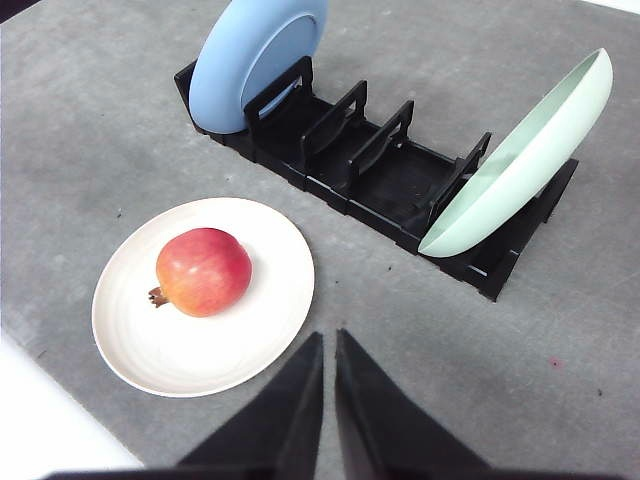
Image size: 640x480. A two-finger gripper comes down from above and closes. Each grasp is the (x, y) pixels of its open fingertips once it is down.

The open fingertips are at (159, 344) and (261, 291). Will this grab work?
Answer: No

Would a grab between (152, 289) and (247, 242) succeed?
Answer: Yes

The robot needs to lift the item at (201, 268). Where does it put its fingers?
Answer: [[157, 301], [250, 246]]

